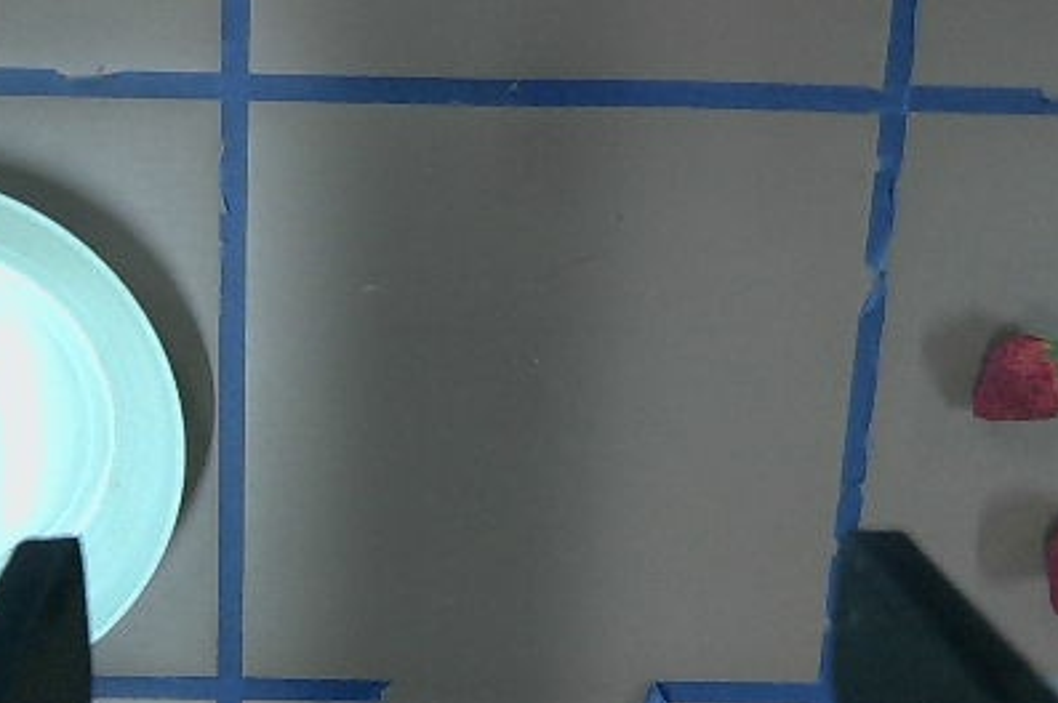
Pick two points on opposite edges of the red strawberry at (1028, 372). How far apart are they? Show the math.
Real span: about 3.0 cm
Endpoints: (1028, 336), (1028, 419)
Apparent span = 419 - 336 = 83 px
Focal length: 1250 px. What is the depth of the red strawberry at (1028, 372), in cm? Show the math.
Distance from the camera = focal length * real span / apparent span = 1250 * 3.0 / 83 = 45.2 cm
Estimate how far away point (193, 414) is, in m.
0.467
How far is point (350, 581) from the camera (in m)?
0.482
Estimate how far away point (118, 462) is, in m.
0.461
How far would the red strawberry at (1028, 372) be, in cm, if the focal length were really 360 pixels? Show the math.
Distance from the camera = focal length * real span / apparent span = 360 * 3.0 / 83 = 13.0 cm
